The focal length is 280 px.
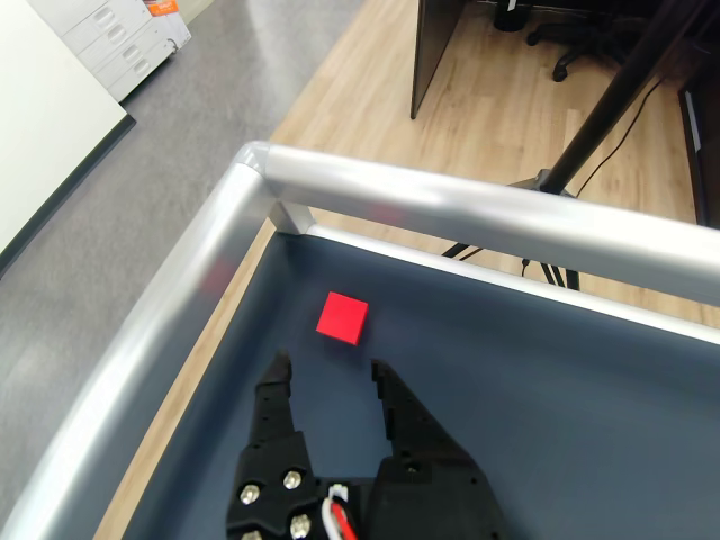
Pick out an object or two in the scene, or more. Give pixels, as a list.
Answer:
- cube [341, 315]

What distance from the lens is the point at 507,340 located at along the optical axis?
16.4 centimetres
